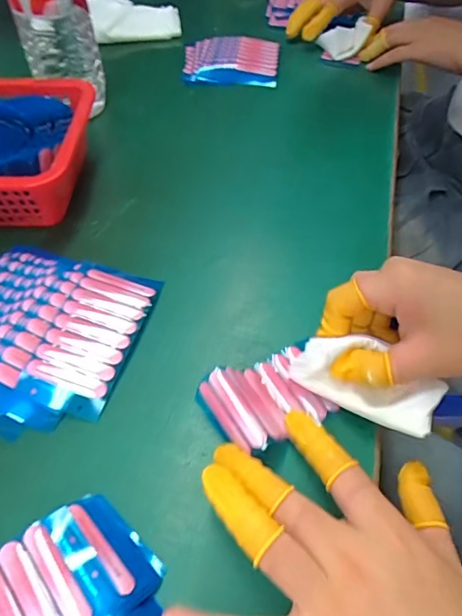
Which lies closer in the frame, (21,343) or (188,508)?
(188,508)

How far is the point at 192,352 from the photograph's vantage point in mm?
320

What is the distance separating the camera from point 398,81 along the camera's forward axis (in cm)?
57.2

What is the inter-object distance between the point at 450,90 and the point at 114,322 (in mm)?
691

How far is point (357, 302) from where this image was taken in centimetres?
27.4

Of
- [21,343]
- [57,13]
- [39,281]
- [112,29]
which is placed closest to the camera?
[21,343]

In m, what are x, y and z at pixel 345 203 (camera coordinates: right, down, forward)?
(0.163, -0.150, 0.651)

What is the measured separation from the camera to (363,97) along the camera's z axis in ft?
1.898

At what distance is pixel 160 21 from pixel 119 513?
2.063 feet

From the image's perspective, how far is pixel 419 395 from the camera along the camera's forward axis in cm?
26.9

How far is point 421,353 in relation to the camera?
259 mm

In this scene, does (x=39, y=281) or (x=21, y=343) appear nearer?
(x=21, y=343)

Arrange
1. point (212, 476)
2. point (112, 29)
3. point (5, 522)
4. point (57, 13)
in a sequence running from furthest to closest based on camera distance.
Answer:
point (112, 29) → point (57, 13) → point (5, 522) → point (212, 476)

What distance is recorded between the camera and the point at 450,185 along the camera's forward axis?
2.004 ft

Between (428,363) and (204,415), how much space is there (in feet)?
0.444

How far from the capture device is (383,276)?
0.873ft

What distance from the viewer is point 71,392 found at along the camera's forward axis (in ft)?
0.970

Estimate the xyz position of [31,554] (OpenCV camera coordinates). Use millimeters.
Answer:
(-92, 114, 224)

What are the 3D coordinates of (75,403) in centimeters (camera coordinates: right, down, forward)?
(-9.6, 5.9, 29.3)

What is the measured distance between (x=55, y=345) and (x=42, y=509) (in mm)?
96

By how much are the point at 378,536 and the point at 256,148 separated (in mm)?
494

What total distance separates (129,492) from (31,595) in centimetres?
6.6

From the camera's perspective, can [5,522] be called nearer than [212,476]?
No
